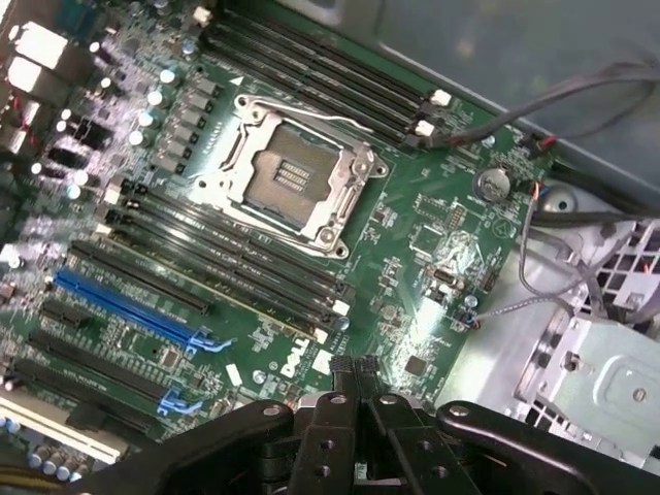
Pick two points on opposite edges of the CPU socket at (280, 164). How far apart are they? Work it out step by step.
Actual size ≈ 8.6 cm
Edges: (229, 139), (357, 201)
Size in pixels = √((357 − 229)² + (201 − 139)²) = 142 px
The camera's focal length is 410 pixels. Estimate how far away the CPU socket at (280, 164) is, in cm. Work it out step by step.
Depth = focal length × actual size / size in pixels = 410 × 8.6 / 142 = 24.8 cm
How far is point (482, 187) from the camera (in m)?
0.248
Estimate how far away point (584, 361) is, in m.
0.178
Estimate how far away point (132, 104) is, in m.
0.248
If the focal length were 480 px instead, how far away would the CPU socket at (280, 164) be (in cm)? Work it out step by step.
Depth = focal length × actual size / size in pixels = 480 × 8.6 / 142 = 29.1 cm
